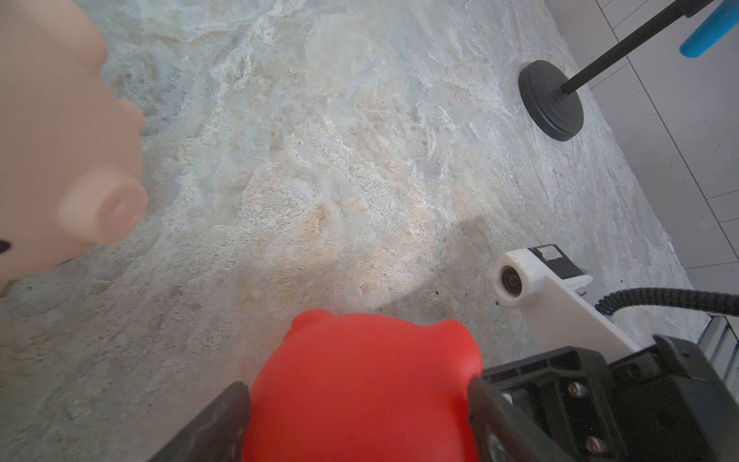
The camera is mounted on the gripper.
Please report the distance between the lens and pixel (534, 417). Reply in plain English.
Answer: The distance between the lens and pixel (534, 417) is 11.7 centimeters.
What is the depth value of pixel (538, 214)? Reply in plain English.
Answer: Pixel (538, 214) has a depth from the camera of 29.3 centimeters.
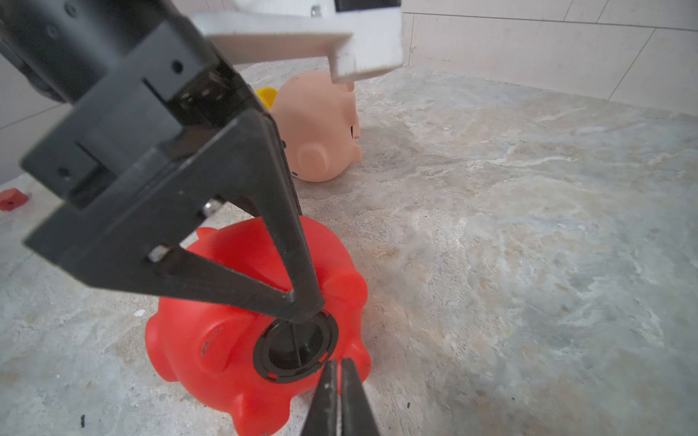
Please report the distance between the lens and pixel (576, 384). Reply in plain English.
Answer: The distance between the lens and pixel (576, 384) is 16.0 centimeters.
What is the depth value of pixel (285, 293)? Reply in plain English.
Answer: Pixel (285, 293) has a depth from the camera of 10.5 centimeters.
